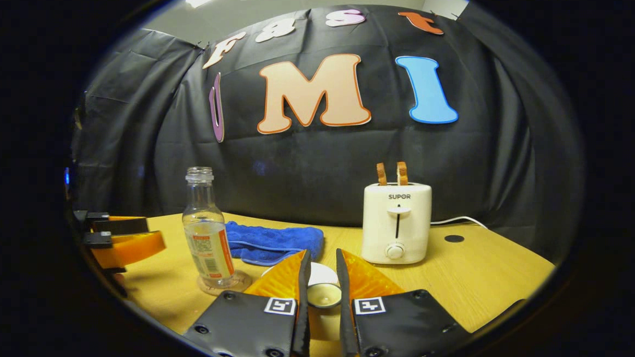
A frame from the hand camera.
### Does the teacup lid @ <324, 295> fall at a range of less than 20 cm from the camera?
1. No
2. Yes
2

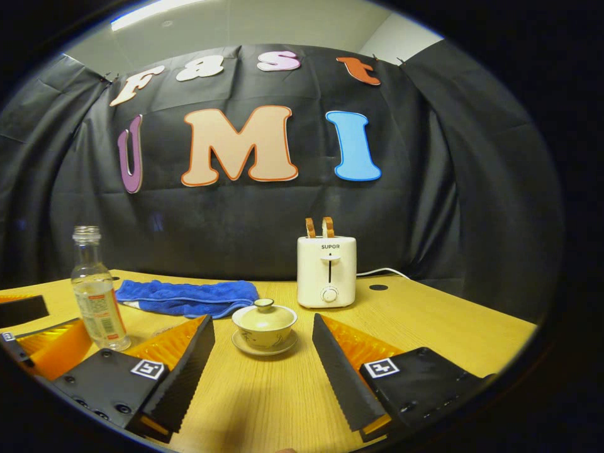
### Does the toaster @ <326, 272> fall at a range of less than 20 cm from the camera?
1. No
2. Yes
1

